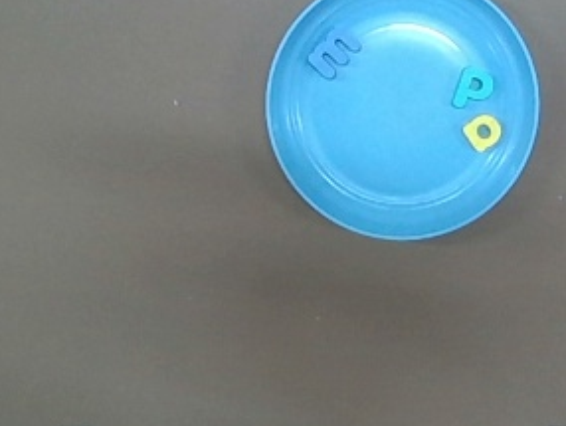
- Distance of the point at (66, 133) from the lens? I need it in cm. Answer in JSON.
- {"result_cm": 61.1}
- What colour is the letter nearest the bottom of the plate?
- Yellow
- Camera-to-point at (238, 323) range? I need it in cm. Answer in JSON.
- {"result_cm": 63.3}
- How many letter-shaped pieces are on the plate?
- There are three letter-shaped pieces on the plate.
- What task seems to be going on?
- Placing toy letters on a plate, or picking them up
